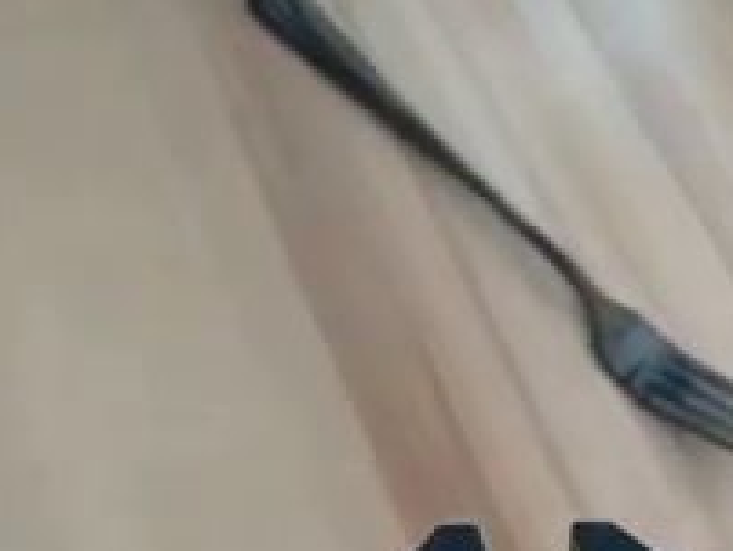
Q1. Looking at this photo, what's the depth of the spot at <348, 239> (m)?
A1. 0.326

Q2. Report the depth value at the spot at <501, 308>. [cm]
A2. 33.2

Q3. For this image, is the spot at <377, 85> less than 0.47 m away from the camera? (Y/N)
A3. Y

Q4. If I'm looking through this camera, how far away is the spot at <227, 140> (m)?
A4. 0.329

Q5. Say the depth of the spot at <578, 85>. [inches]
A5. 15.5

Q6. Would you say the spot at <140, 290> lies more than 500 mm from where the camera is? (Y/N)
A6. N

